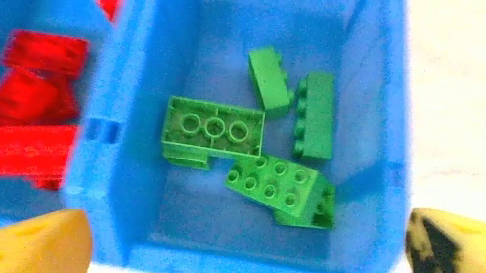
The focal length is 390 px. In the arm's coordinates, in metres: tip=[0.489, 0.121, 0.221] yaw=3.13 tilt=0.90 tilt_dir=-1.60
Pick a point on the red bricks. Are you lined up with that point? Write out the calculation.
Red bricks: pixel (27, 114)
Where the gripper would land if it went straight down: (244, 251)
Offset right in the image ≈ -0.150 m
Offset up in the image ≈ 0.089 m
Image right, in the arm's axes = (cos(yaw), sin(yaw)) = (cos(3.13), sin(3.13)) = (-1.000, 0.012)
Image up, in the arm's axes = (-sin(yaw), cos(yaw)) = (-0.012, -1.000)
Move = offset right · image right + offset up · image up = -0.150 · (-1.000, 0.012) + 0.089 · (-0.012, -1.000) = (0.149, -0.091) m
Goal = tip + move = (0.489, 0.121) + (0.149, -0.091) = (0.638, 0.030) m
Length of the move = √(0.149² + (-0.091)²) = 0.175 m
Lined up (within 0.02 m)? 0.175 ≥ 0.02, so no
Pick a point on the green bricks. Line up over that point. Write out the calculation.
Green bricks: pixel (215, 131)
Where the gripper would land if it went straight down: (244, 251)
Offset right in the image ≈ -0.018 m
Offset up in the image ≈ 0.073 m
Image right, in the arm's axes = (cos(yaw), sin(yaw)) = (cos(3.13), sin(3.13)) = (-1.000, 0.012)
Image up, in the arm's axes = (-sin(yaw), cos(yaw)) = (-0.012, -1.000)
Move = offset right · image right + offset up · image up = -0.018 · (-1.000, 0.012) + 0.073 · (-0.012, -1.000) = (0.017, -0.073) m
Goal = tip + move = (0.489, 0.121) + (0.017, -0.073) = (0.506, 0.048) m
Length of the move = √(0.017² + (-0.073)²) = 0.075 m
Already lined up (within 0.02 m)? 0.075 ≥ 0.02, so no
